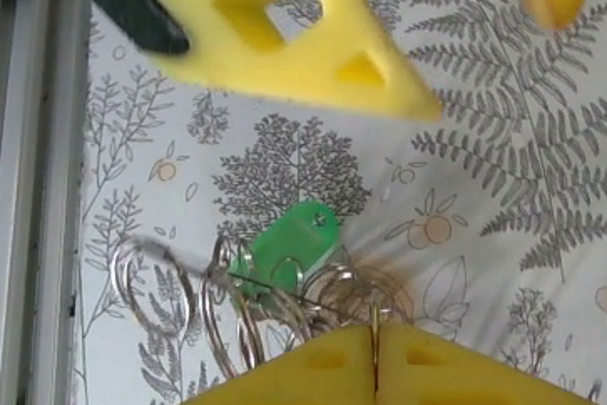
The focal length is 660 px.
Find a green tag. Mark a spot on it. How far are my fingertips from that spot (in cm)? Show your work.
Where the fingertips would meet: pixel (374, 358), depth ≈ 9.3 cm
Green tag: pixel (300, 240), depth ≈ 25.5 cm
Ahead = object depth − fingertip depth = 25.5 − 9.3 = 16.2 cm
Right of the fingertips ≈ -2.7 cm
Down from the fingertips ≈ 1.5 cm
Total distance = √(ahead² + right² + down²) = √(16.2² + (-2.7)² + 1.5²) = 16.5 cm
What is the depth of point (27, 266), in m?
0.272
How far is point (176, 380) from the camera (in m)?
0.243
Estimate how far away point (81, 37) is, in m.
0.307
